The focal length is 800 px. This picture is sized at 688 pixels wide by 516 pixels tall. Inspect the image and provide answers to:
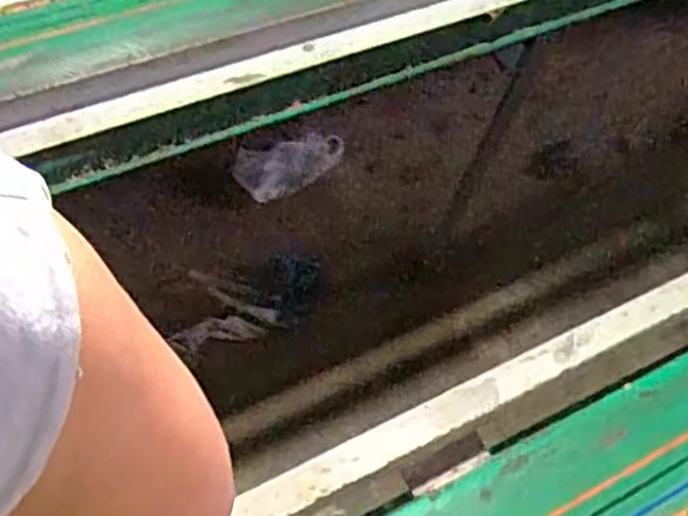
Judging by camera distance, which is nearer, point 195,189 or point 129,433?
point 129,433

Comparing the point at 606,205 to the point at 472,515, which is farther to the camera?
the point at 606,205

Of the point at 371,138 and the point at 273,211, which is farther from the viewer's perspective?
the point at 371,138

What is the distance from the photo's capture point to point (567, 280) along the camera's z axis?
177.2cm

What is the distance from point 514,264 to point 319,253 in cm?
41.1

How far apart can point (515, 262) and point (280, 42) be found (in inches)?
40.73

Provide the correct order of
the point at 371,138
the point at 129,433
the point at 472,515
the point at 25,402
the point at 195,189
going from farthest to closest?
the point at 371,138
the point at 195,189
the point at 472,515
the point at 129,433
the point at 25,402

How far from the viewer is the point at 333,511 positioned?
1.983ft

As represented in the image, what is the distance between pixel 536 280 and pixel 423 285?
0.25 meters

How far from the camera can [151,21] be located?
79.4 centimetres

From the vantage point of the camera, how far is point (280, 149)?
1.85 meters

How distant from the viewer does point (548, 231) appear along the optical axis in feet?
5.78

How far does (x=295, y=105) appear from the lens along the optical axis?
3.007 feet

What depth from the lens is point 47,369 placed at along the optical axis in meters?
0.25

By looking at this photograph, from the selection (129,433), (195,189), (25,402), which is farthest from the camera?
(195,189)

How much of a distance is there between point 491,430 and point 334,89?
1.424 feet

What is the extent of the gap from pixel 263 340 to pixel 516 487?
112.7cm

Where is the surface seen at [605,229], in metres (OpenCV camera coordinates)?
(0.578, -0.062, 1.802)

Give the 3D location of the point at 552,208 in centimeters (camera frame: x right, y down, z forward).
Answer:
(44.9, -10.7, 174.7)

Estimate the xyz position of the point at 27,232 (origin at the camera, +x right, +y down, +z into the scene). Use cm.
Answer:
(-9.8, -0.8, 24.5)

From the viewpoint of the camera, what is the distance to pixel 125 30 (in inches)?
30.89

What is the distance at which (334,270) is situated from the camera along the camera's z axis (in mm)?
1686

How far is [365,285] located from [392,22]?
2.907 feet
